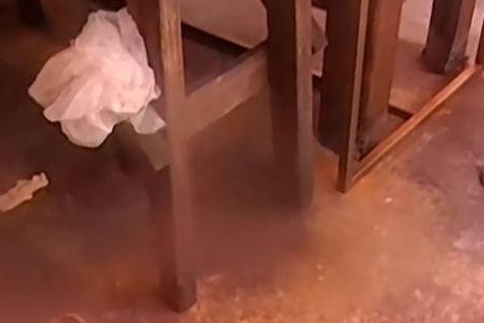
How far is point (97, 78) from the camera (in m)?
0.832
